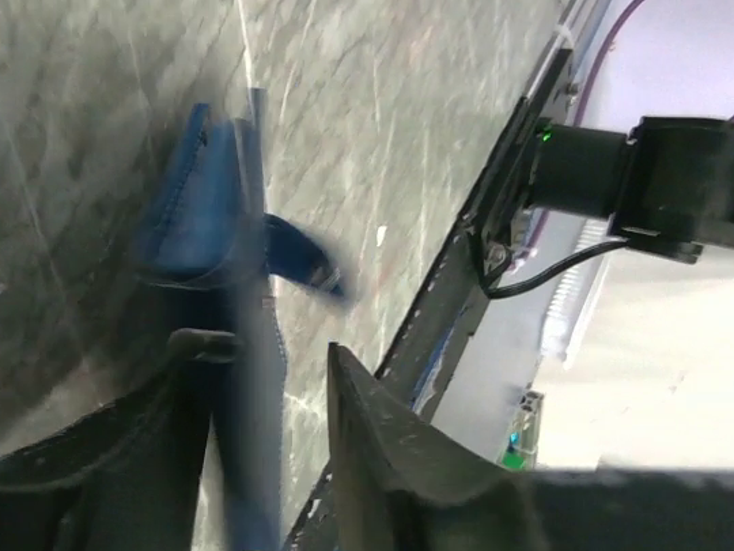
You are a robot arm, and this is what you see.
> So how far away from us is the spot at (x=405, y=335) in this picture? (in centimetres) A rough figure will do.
34 centimetres
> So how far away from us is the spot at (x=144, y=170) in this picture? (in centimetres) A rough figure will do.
14 centimetres
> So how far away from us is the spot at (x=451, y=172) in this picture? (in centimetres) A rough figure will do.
34 centimetres
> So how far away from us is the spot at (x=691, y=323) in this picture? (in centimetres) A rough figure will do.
135 centimetres
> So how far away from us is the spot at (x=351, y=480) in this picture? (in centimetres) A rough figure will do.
10 centimetres
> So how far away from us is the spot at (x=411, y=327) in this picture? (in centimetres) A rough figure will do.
35 centimetres
